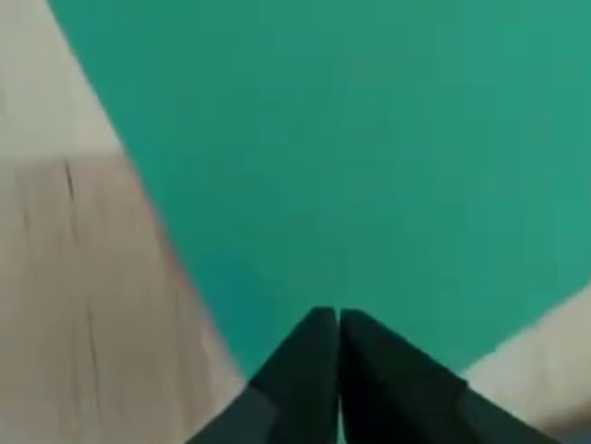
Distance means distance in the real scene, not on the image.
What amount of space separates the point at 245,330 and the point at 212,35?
0.06 metres

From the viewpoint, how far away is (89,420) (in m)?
0.12

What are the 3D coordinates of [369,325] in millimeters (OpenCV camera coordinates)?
(12, 17, 96)

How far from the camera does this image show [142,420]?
0.12 m

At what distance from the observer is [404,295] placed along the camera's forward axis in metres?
0.14

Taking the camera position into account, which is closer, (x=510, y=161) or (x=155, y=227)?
(x=155, y=227)

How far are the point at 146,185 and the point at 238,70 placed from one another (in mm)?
31

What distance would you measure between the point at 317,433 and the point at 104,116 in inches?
3.26

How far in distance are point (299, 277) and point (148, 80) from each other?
52mm

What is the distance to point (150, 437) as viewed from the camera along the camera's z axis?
0.12m

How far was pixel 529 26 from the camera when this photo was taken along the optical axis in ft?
0.49

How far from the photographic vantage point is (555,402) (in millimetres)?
148

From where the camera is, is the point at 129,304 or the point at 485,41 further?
the point at 485,41

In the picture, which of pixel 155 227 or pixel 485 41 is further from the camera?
pixel 485 41

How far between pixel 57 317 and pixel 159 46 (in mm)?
58

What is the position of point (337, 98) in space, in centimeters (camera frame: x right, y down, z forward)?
(0.9, -2.7, 13.4)

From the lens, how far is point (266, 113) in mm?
129

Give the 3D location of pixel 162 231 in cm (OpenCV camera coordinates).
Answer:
(-2.7, 0.2, 12.2)

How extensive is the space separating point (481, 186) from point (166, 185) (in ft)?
0.24

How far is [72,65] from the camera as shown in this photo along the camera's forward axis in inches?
4.66

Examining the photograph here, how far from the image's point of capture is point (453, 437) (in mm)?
62
